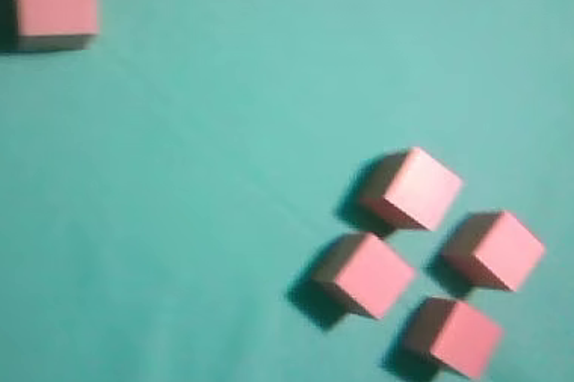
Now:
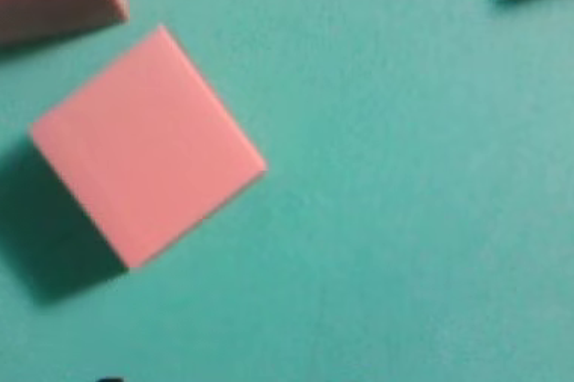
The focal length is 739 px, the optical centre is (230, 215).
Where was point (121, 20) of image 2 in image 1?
out of view
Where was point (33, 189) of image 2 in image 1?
out of view
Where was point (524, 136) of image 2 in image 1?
out of view
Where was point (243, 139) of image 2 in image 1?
out of view
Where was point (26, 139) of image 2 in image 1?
out of view
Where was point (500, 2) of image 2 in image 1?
out of view
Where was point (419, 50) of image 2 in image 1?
out of view
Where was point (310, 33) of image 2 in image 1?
out of view
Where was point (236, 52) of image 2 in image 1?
out of view
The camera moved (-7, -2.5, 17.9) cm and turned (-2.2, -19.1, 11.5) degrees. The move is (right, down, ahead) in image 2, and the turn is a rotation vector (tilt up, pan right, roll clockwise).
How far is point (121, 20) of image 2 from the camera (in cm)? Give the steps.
Match in image 1: out of view, so can't triangulate
Depth by eye ≈ 15.5 cm
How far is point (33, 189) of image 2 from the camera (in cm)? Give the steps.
Match in image 1: out of view, so can't triangulate
Depth by eye ≈ 15.6 cm
